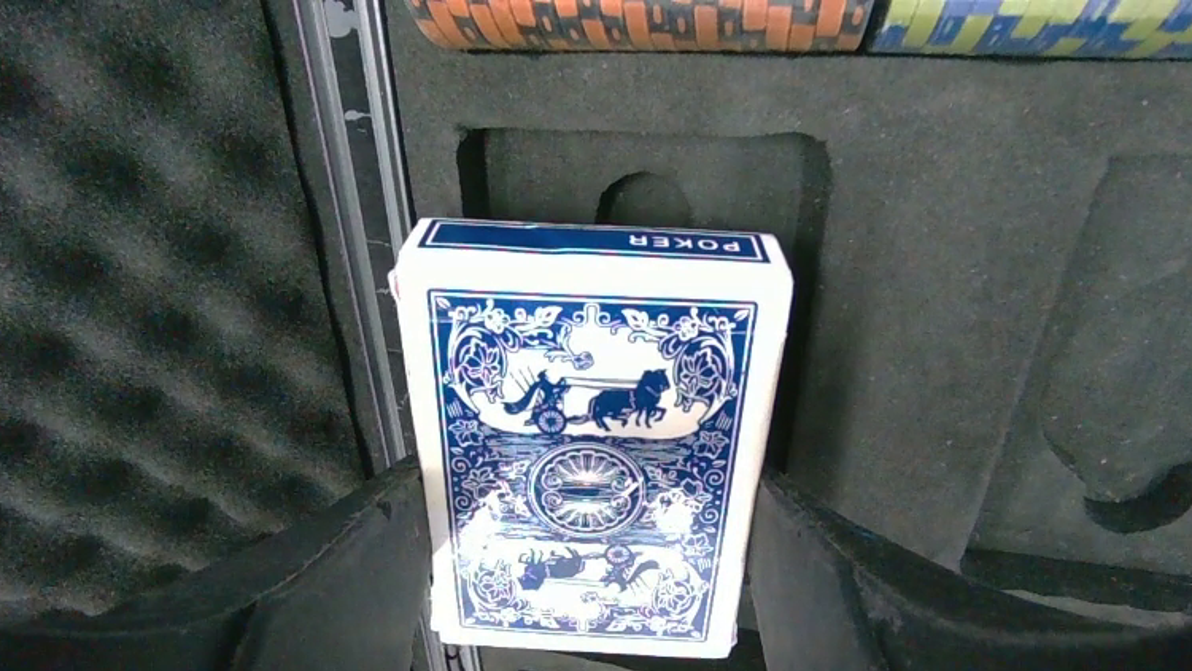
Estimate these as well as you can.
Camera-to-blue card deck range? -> approx. 11.2 centimeters
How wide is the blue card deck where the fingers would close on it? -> approx. 6.2 centimeters
